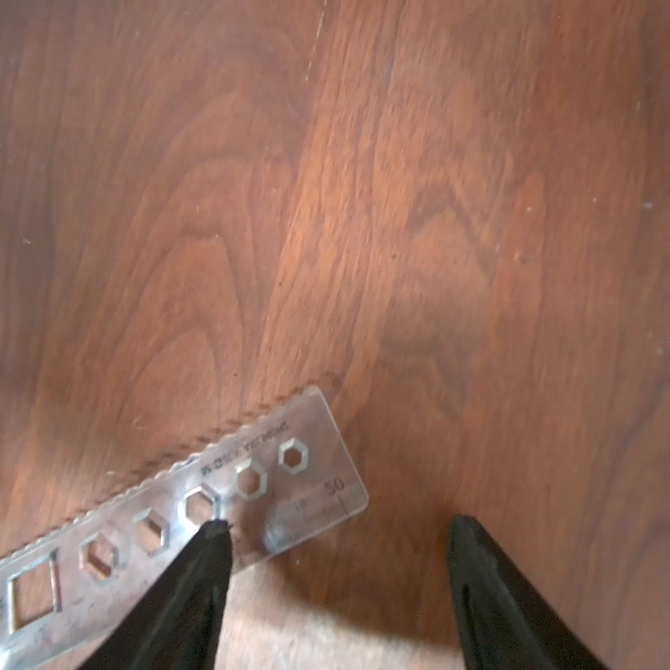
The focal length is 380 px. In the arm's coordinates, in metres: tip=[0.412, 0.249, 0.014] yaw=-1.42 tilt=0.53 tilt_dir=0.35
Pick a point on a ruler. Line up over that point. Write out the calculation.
Ruler: pixel (275, 480)
Going straight down, the gripper lands at: (349, 535)
Gap right in the image: about -0.020 m
Gap up in the image: about 0.013 m
Image right, in the arm's axes = (cos(yaw), sin(yaw)) = (cos(-1.42), sin(-1.42)) = (0.150, -0.989)
Image up, in the arm's axes = (-sin(yaw), cos(yaw)) = (0.989, 0.150)
Move = gap right * image right + gap up * image up = -0.020 * (0.150, -0.989) + 0.013 * (0.989, 0.150) = (0.010, 0.022) m
New position = tip + move = (0.412, 0.249) + (0.010, 0.022) = (0.422, 0.271) m
Length of the move = sqrt(0.010^2 + 0.022^2) = 0.024 m
Lined up before the move (within 0.02 m)? 0.024 >= 0.02, so no
